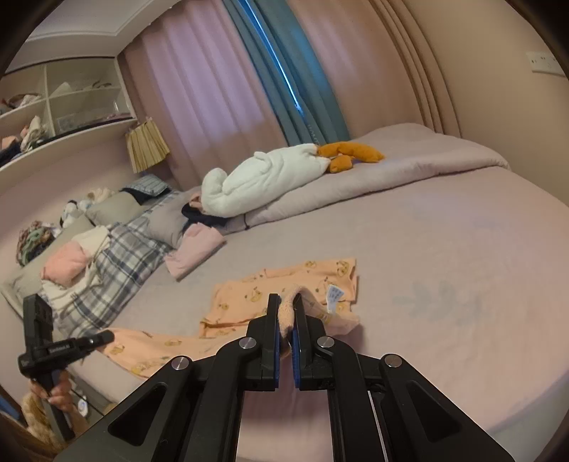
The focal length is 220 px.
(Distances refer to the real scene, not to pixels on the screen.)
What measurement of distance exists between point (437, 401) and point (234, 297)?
1.625 feet

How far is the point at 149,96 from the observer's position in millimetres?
1304

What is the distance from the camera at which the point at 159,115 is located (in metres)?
1.40

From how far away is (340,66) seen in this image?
3.517 feet

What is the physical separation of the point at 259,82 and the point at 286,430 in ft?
5.51

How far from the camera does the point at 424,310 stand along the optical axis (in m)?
0.28

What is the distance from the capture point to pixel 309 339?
3.20 inches

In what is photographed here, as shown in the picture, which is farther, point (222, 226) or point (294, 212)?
point (222, 226)

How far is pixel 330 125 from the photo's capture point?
4.222ft

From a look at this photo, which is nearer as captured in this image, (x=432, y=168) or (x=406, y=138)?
(x=432, y=168)

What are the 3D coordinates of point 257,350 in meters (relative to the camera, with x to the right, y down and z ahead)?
(-0.010, 0.040, 0.075)

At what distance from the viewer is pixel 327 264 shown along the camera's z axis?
47.1 centimetres

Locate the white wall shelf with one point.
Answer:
(71, 107)

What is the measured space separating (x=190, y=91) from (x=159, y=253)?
4.240 ft

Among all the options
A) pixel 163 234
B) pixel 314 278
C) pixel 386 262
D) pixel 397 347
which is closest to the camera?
pixel 397 347

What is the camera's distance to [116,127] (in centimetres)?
115.2

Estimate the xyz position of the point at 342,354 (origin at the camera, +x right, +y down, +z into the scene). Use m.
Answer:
(0.021, 0.040, 0.071)

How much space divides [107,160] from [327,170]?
170.6 centimetres
